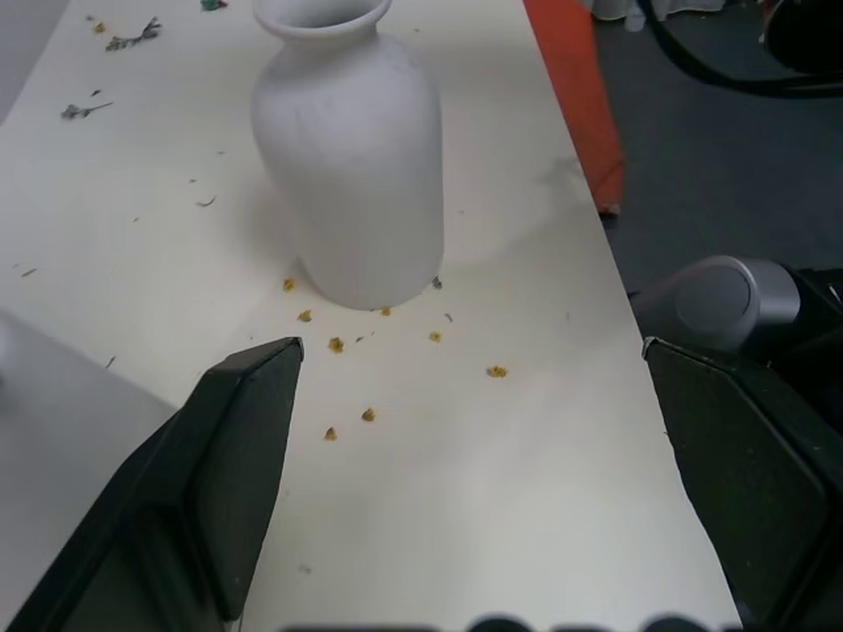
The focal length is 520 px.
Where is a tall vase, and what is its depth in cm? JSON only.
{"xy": [347, 119], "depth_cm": 17.9}
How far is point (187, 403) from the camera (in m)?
0.072
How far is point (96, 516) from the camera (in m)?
0.058
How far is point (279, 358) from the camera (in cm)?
9.0
